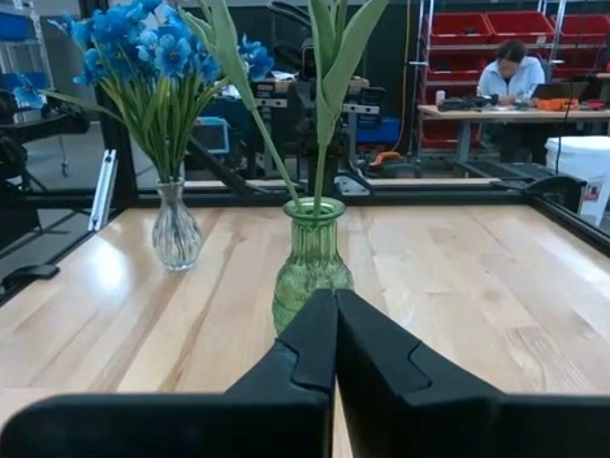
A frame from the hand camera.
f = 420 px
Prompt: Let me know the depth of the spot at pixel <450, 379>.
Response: Roughly 6.2 cm.

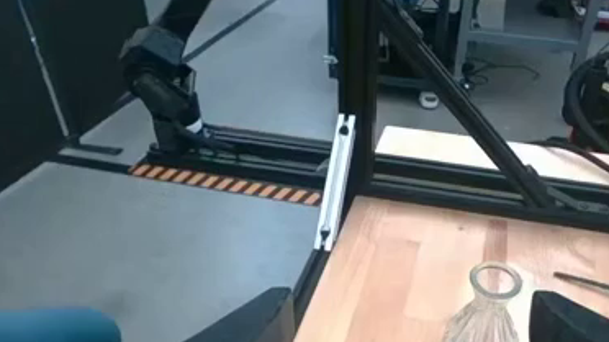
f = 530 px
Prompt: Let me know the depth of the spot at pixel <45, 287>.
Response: Roughly 173.6 cm.

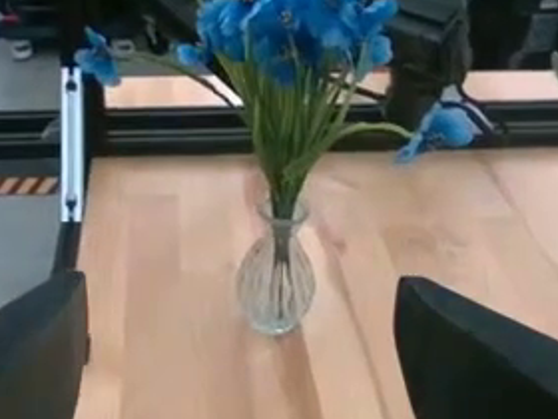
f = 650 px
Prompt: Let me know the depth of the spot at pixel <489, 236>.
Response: Roughly 63.1 cm.

